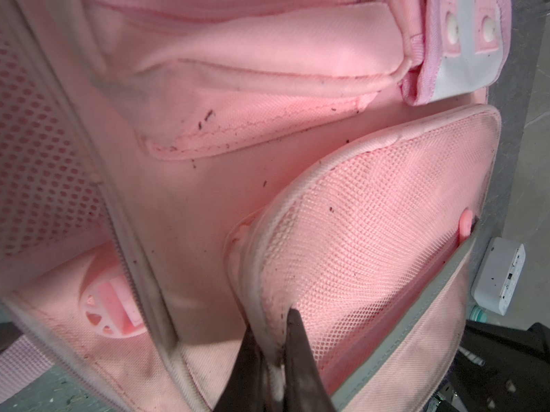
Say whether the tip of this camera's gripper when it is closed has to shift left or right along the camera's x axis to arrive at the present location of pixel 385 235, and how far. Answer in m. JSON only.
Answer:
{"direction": "right", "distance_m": 0.055}

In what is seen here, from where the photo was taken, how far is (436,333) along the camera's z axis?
16.9 centimetres

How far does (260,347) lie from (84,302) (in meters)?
0.09

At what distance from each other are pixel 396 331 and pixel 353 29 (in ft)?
0.45

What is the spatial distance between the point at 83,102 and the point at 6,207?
51mm

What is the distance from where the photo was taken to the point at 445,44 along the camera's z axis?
4.59 inches

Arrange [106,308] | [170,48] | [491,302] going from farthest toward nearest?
[491,302]
[106,308]
[170,48]

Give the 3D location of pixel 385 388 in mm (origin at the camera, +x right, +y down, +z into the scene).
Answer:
(69, 107, 147)

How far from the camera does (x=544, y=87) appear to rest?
1.628ft

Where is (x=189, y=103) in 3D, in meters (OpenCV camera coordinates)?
(-0.025, -0.028, 0.067)

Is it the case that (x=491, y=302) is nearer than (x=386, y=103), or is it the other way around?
(x=386, y=103)

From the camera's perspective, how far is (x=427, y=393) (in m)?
0.17

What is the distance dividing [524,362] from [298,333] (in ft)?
0.61

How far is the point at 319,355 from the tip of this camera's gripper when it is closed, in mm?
24

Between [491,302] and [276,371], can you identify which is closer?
[276,371]

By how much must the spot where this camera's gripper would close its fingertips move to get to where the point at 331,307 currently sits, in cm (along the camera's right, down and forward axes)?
(2.5, -0.5, 0.7)

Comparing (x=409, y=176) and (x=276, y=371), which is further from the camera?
(x=409, y=176)

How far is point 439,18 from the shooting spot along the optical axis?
10.8cm

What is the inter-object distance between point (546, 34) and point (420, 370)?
2.345 ft

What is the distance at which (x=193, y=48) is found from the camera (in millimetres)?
61

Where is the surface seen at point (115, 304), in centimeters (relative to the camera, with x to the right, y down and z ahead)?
(-7.8, 4.5, 11.4)

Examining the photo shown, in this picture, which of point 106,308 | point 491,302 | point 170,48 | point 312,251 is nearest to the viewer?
point 170,48

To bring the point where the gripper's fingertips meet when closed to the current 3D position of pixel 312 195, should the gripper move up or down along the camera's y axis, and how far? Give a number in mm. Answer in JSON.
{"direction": "up", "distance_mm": 51}

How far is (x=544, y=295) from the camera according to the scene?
1.805ft

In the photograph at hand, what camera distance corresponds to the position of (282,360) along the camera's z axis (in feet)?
0.24

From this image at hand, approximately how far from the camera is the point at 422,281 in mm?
146

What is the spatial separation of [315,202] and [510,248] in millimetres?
614
